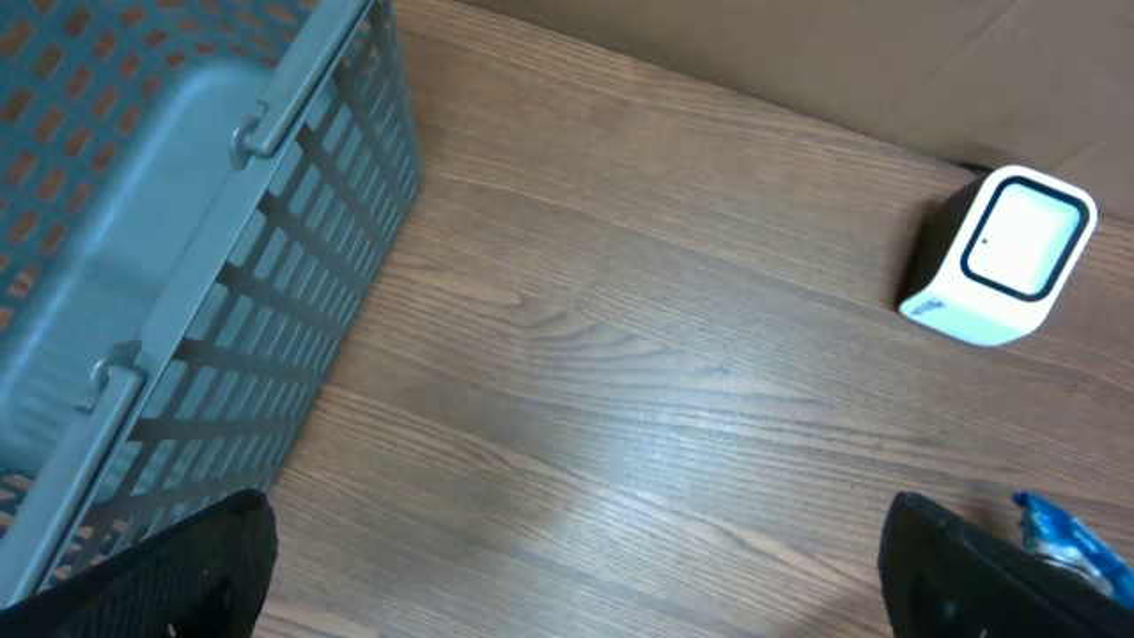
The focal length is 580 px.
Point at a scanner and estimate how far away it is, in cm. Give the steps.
Position in the image: (996, 261)
Edge pixels: (953, 337), (1036, 171)
Apparent size = √((1036 − 953)² + (337 − 171)²) = 186 px
Actual size ≈ 14.0 cm
Depth = focal length × actual size ÷ apparent size = 580 × 14.0 ÷ 186 = 43.7 cm
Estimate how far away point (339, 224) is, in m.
0.34
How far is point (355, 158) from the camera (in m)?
0.33
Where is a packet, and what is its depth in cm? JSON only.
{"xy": [1072, 536], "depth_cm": 40.9}
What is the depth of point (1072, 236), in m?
0.43
